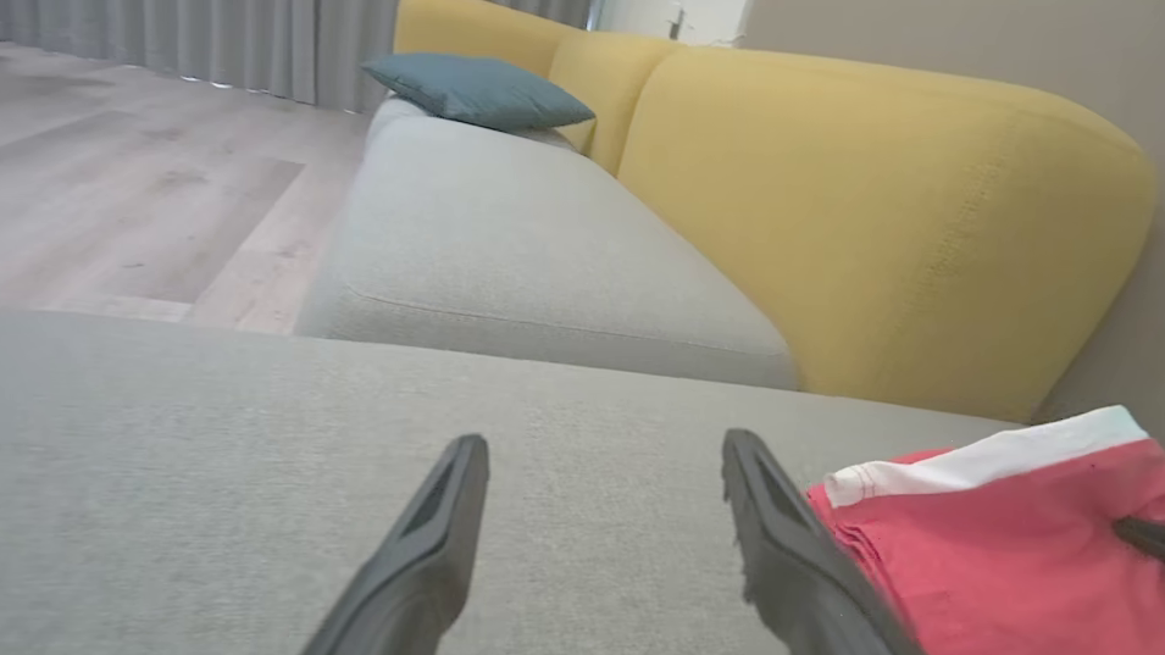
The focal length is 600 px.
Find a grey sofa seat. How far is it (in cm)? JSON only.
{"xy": [500, 255], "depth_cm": 64.8}
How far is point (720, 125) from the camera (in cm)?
107.6
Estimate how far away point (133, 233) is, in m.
1.27
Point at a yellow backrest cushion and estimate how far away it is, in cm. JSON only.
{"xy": [913, 204], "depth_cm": 64.0}
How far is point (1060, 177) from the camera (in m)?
0.59
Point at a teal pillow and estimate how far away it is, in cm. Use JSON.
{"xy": [489, 94], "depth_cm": 150.3}
